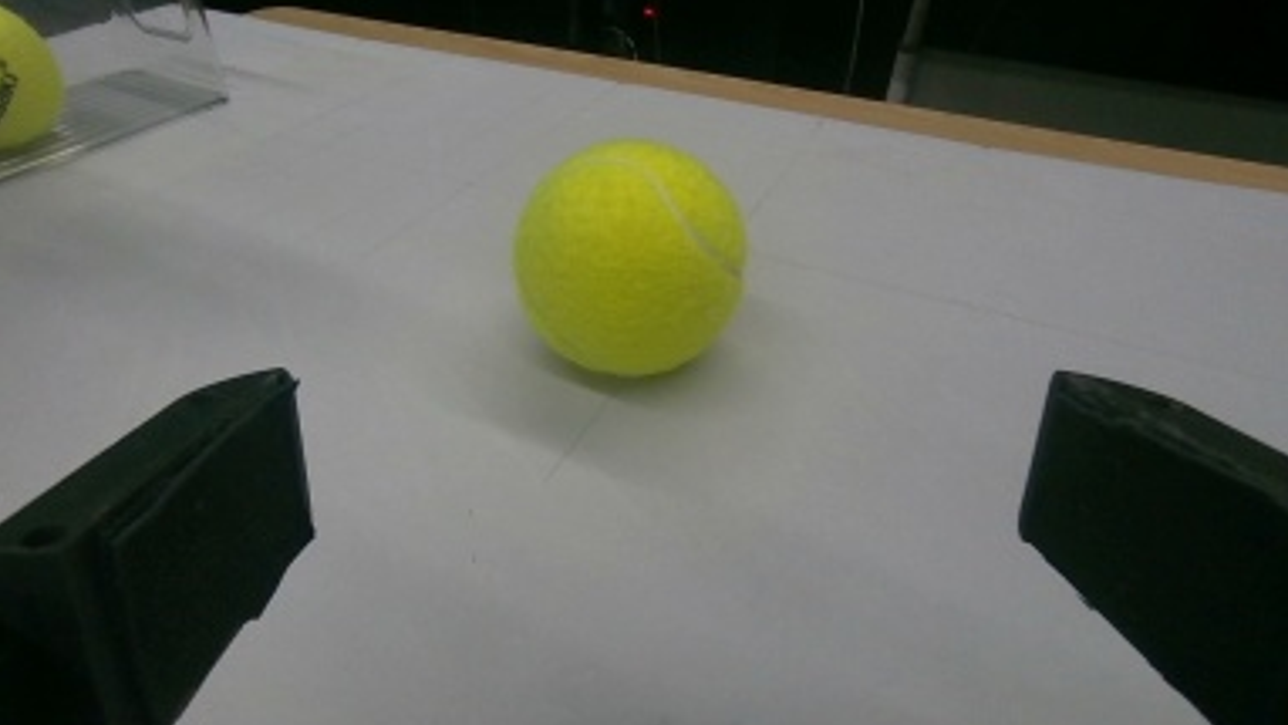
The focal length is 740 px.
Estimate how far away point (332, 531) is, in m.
0.179
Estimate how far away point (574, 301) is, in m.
0.188
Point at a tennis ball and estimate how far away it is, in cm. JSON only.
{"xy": [632, 237], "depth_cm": 18.0}
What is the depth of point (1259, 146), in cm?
118.4
